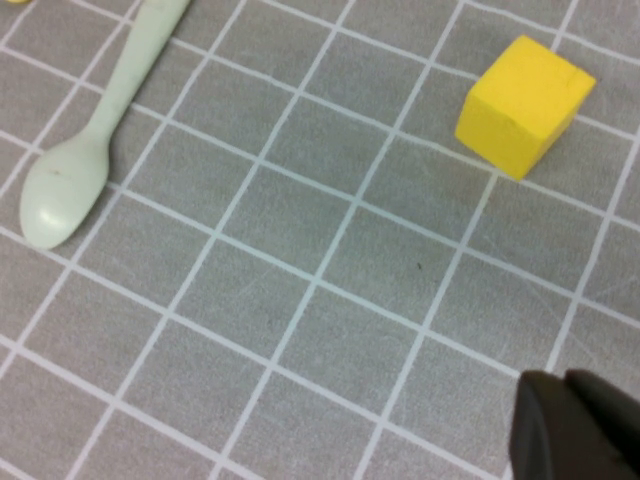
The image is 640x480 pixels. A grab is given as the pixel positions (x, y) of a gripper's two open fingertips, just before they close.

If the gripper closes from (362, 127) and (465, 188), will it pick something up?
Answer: No

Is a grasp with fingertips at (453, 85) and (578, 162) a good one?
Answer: Yes

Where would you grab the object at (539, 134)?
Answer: [[459, 85], [572, 161]]

